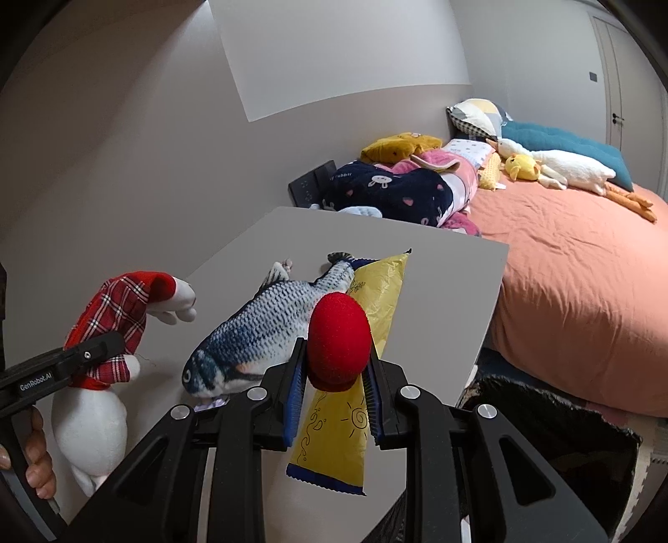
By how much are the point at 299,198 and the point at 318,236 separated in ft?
0.783

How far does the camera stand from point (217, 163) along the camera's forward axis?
1.435ft

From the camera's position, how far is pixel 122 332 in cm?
14.7

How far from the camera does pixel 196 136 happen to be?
1.253ft

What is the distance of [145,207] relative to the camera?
1.164 ft

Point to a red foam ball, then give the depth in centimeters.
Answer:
(338, 338), 9.3 centimeters

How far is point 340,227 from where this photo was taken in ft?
1.433

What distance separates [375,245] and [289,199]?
1.080ft

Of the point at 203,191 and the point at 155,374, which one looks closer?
the point at 155,374

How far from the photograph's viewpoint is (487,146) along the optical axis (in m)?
1.167

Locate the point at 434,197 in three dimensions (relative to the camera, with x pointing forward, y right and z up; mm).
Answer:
(493, 210, 172)

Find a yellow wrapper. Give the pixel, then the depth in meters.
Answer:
(355, 414), 0.112 meters

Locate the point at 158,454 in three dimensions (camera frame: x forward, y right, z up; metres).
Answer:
(0.046, -0.050, -0.049)

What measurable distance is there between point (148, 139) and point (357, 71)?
2.210 feet

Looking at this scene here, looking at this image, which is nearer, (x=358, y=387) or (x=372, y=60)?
(x=358, y=387)

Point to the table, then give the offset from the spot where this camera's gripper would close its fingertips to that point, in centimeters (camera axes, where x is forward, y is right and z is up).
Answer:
[439,284], offset (15.5, 12.1, 3.1)

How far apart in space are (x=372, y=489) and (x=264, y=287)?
22.4 centimetres

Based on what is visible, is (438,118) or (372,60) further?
(438,118)

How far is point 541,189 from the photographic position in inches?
34.59

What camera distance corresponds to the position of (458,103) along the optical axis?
144.3cm

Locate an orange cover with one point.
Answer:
(585, 293)

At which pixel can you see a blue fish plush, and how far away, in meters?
[267, 330], 0.234 meters
